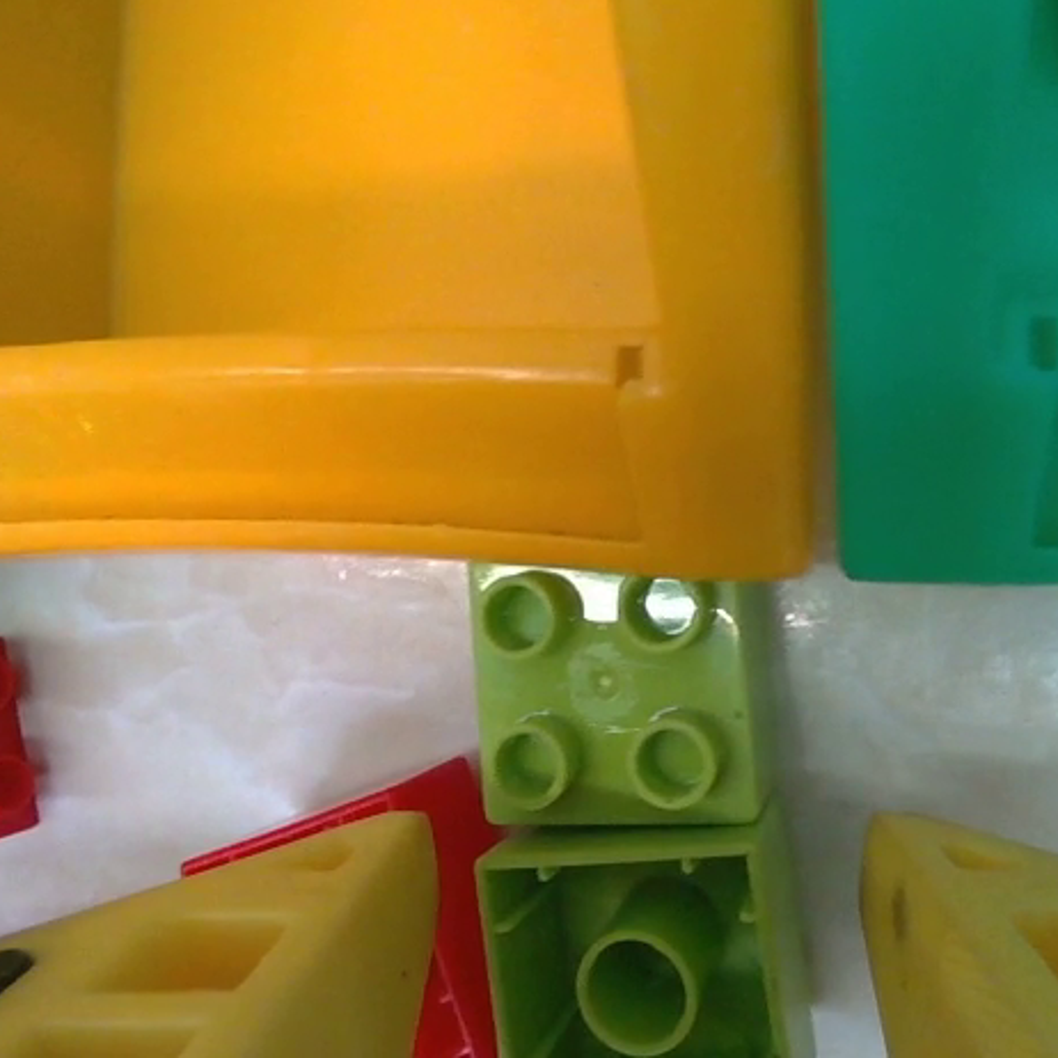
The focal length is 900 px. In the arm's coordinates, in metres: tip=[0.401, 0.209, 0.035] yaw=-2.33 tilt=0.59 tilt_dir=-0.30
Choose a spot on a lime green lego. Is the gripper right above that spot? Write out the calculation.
Lime green lego: pixel (626, 701)
Going straight down, the gripper lands at: (655, 852)
Error right in the image ≈ -0.004 m
Error up in the image ≈ 0.016 m
Image right, in the arm's axes = (cos(yaw), sin(yaw)) = (cos(-2.33), sin(-2.33)) = (-0.688, -0.725)
Image up, in the arm's axes = (-sin(yaw), cos(yaw)) = (0.725, -0.688)
Move = error right · image right + error up · image up = -0.004 · (-0.688, -0.725) + 0.016 · (0.725, -0.688) = (0.014, -0.008) m
Goal = tip + move = (0.401, 0.209) + (0.014, -0.008) = (0.415, 0.201) m
Distance to move = √(0.014² + (-0.008)²) = 0.016 m
Lined up (within 0.02 m)? 0.016 < 0.02, so yes
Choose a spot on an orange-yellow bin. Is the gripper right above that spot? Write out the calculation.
Orange-yellow bin: pixel (356, 255)
Going straight down, the gripper lands at: (655, 852)
Error right in the image ≈ -0.048 m
Error up in the image ≈ 0.075 m
Image right, in the arm's axes = (cos(yaw), sin(yaw)) = (cos(-2.33), sin(-2.33)) = (-0.688, -0.725)
Image up, in the arm's axes = (-sin(yaw), cos(yaw)) = (0.725, -0.688)
Move = error right · image right + error up · image up = -0.048 · (-0.688, -0.725) + 0.075 · (0.725, -0.688) = (0.087, -0.017) m
Goal = tip + move = (0.401, 0.209) + (0.087, -0.017) = (0.488, 0.192) m
Distance to move = √(0.087² + (-0.017)²) = 0.089 m
Lined up (within 0.02 m)? 0.089 ≥ 0.02, so no
